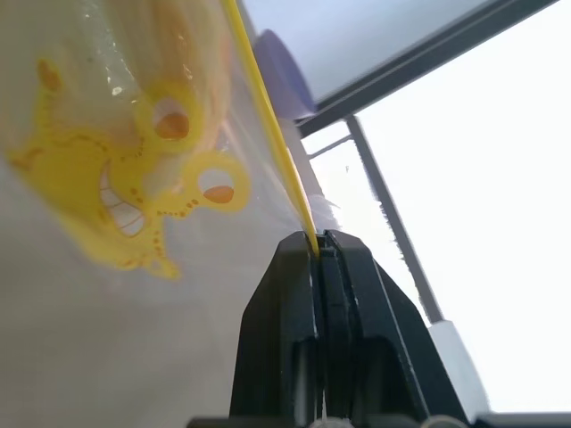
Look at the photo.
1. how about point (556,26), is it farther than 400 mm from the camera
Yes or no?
Yes.
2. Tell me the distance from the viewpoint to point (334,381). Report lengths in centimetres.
6.3 cm.
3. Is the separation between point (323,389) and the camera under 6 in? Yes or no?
Yes.
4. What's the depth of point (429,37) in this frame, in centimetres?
77.5 cm.
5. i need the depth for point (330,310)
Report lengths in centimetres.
6.4 cm.
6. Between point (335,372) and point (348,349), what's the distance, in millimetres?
5 mm.
